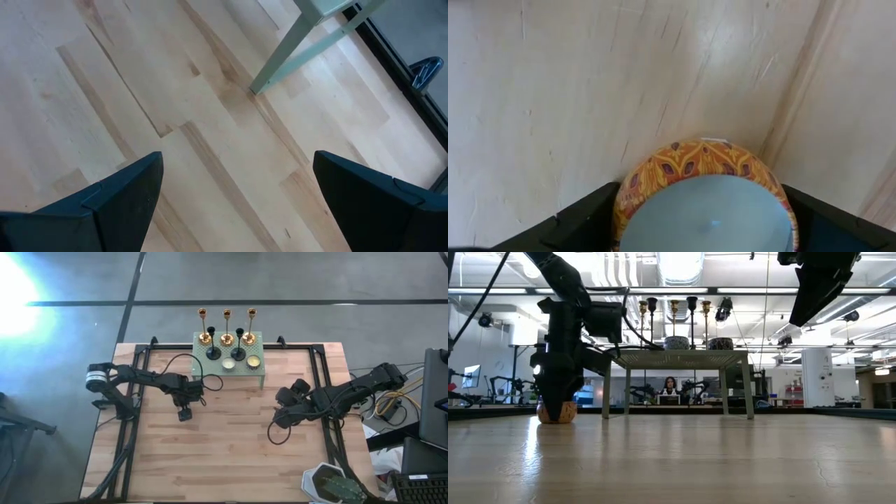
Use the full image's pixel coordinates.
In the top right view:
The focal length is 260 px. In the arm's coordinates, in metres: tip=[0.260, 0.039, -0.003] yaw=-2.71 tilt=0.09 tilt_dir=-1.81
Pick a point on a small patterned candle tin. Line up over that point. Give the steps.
Small patterned candle tin: at (704, 215)
Spot straight below the gripper: (697, 194)
Offset right in the picture ≈ -0.001 m
Offset up in the picture ≈ 0.007 m (as if seen from straight overhead; perspective puts the point's pixel below the landing spot)
Picture right, in the arm's axes = (cos(yaw), sin(yaw)) = (cos(-2.71), sin(-2.71)) = (-0.908, -0.418)
Picture up, in the arm's axes = (-sin(yaw), cos(yaw)) = (0.418, -0.908)
Move = offset right * picture right + offset up * picture up = -0.001 * (-0.908, -0.418) + 0.007 * (0.418, -0.908) = (0.004, -0.006) m
Goal = tip + move = (0.260, 0.039) + (0.004, -0.006) = (0.264, 0.033) m
Length of the move = sqrt(0.004^2 + (-0.006)^2) = 0.007 m
Lined up before the move (within 0.02 m)? 0.007 < 0.02, so yes
